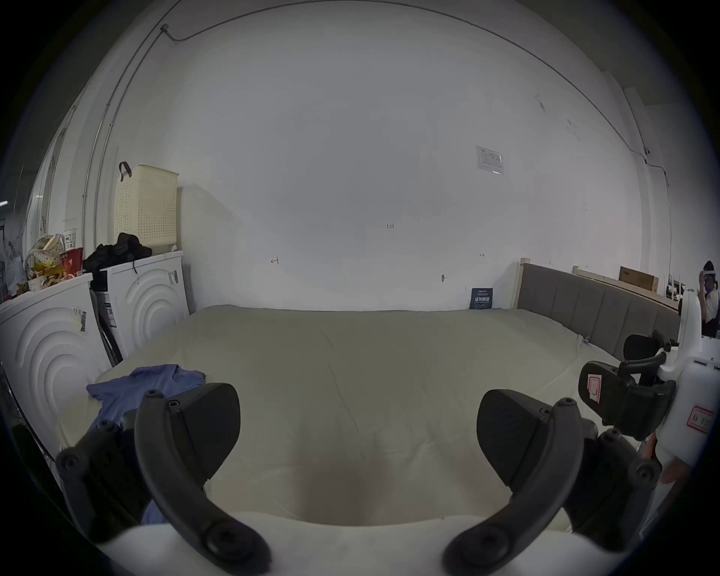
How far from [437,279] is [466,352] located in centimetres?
59.2

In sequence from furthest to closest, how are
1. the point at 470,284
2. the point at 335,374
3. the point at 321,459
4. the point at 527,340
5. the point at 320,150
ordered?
the point at 470,284 → the point at 320,150 → the point at 527,340 → the point at 335,374 → the point at 321,459

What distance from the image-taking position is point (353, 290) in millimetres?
1192

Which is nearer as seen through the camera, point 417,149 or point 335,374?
point 335,374

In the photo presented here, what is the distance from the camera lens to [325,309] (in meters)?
1.208

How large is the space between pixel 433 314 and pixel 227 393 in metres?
1.158

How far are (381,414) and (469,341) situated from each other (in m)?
0.533

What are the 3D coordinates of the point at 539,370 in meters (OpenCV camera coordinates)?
(0.612, 0.281, 0.526)

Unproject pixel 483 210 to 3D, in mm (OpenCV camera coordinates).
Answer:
(765, -488, 1129)

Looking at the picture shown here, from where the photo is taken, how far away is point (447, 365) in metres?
0.627

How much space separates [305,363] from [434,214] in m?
1.019

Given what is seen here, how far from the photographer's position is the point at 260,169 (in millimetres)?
1002

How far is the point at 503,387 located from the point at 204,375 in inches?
34.67

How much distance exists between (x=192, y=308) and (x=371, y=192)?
1.375m

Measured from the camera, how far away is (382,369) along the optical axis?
2.025 feet

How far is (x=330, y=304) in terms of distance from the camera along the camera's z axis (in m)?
1.204

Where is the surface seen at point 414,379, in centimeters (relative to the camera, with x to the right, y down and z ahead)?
(15.5, 26.1, 56.8)

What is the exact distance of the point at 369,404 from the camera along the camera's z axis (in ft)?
1.531

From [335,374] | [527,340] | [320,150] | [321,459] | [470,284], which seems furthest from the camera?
[470,284]

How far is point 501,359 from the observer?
0.634 m

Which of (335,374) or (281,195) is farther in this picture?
(281,195)

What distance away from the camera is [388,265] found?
3.851 ft
